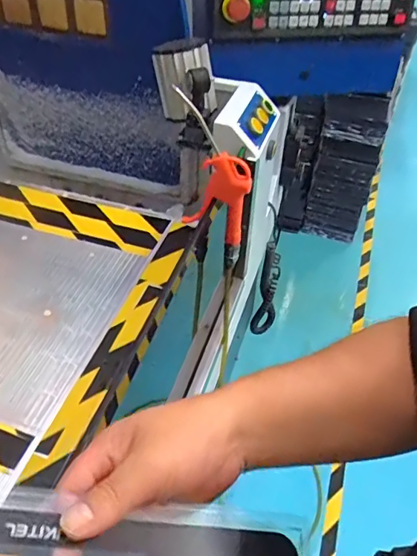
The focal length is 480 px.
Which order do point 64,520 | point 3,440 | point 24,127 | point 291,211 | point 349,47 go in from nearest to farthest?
point 64,520, point 3,440, point 349,47, point 24,127, point 291,211

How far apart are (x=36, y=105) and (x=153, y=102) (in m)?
0.291

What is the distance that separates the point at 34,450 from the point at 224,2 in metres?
0.794

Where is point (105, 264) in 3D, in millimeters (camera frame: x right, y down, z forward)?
(-154, -20, 722)

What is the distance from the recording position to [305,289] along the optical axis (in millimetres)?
1860

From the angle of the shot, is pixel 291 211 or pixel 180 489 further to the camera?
pixel 291 211

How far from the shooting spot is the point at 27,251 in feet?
2.423

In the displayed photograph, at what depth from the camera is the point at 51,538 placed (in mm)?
279

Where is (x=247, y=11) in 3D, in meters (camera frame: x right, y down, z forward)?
(0.068, -0.460, 0.814)

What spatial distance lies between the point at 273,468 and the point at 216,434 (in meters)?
0.065

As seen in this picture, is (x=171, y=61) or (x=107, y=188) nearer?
(x=171, y=61)

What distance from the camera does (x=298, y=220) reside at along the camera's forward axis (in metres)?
2.064

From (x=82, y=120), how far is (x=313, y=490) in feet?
3.014

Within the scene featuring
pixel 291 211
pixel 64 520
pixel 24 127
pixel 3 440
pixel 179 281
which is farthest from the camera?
pixel 291 211

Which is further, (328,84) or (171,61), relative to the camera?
(328,84)

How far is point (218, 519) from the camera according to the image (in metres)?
0.318

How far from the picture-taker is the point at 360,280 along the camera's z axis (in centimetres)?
196.8

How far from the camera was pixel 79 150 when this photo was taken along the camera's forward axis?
1091 millimetres

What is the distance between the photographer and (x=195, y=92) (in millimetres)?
758

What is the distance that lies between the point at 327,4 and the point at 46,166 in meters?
0.703

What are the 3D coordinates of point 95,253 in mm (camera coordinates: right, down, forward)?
(-174, -38, 740)

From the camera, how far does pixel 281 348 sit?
1.865 meters

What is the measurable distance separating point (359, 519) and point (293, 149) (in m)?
0.842
